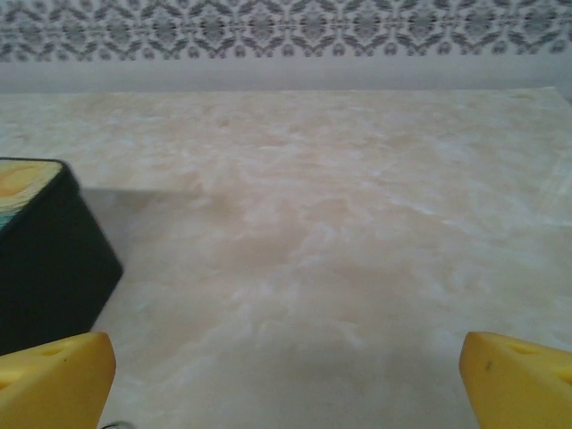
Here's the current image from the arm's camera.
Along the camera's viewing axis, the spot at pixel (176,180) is 0.312 m out.
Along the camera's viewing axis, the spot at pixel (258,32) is 0.411 m out.
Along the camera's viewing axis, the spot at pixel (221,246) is 0.251 m out.
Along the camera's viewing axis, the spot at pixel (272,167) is 0.317 m out.
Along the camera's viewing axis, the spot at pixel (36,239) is 0.162 m out.
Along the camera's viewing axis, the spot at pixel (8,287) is 0.149 m out.
